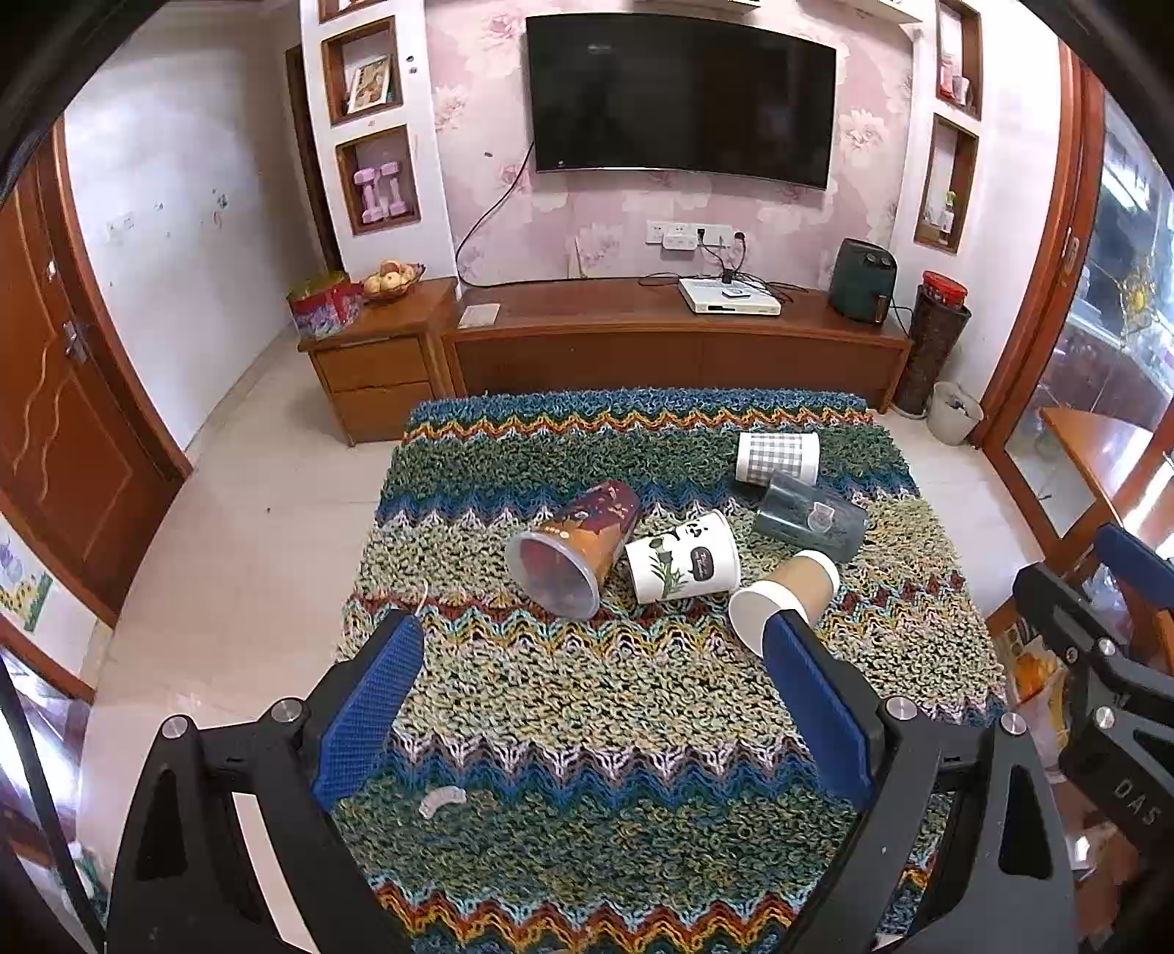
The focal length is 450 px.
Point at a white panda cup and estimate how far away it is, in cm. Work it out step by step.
Location: (683, 558)
Endpoints: (631, 573), (737, 547)
Size in pixels = √((737 - 631)² + (573 - 547)²) = 109 px
Actual size ≈ 8.5 cm
Distance = focal length · actual size / size in pixels = 450 · 8.5 / 109 = 35.1 cm
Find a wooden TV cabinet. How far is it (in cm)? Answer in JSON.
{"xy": [676, 346], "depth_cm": 137.5}
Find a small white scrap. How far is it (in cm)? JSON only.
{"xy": [441, 800], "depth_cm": 26.5}
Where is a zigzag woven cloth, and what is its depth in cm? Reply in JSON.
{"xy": [588, 705], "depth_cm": 32.1}
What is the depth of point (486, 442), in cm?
52.8
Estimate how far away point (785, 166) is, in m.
1.18
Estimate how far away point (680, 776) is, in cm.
28.1
